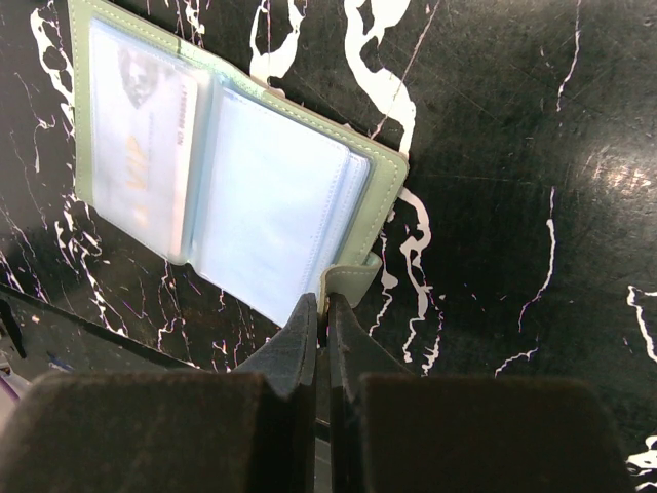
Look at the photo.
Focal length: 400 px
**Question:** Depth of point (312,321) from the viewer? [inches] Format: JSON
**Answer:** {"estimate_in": 4}

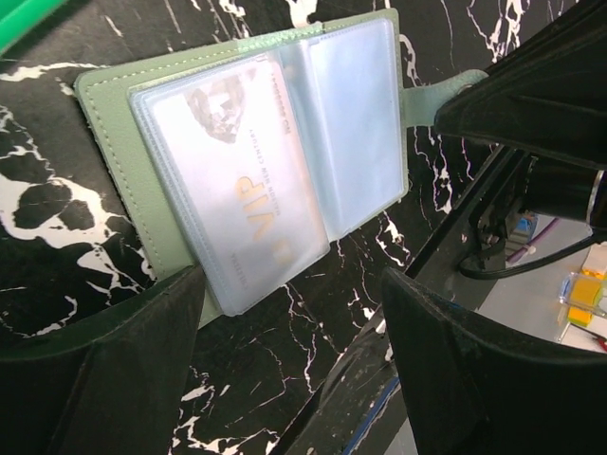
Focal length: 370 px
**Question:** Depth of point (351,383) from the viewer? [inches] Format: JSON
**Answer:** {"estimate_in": 10}

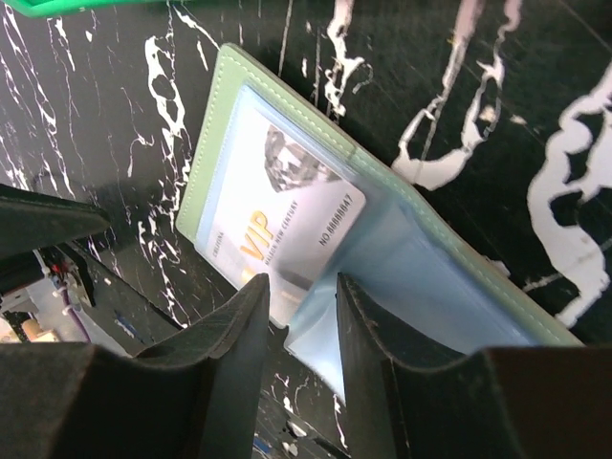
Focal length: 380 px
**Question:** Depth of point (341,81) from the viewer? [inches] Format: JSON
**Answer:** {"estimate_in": 5}

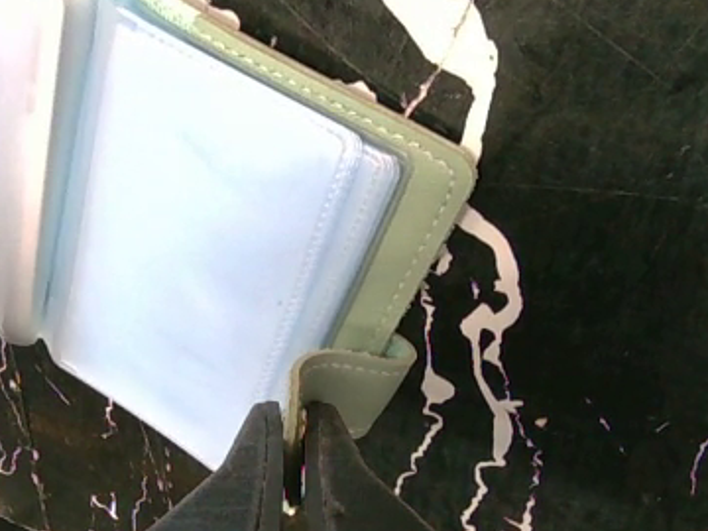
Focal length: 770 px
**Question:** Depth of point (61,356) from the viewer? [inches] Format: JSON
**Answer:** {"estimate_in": 8}

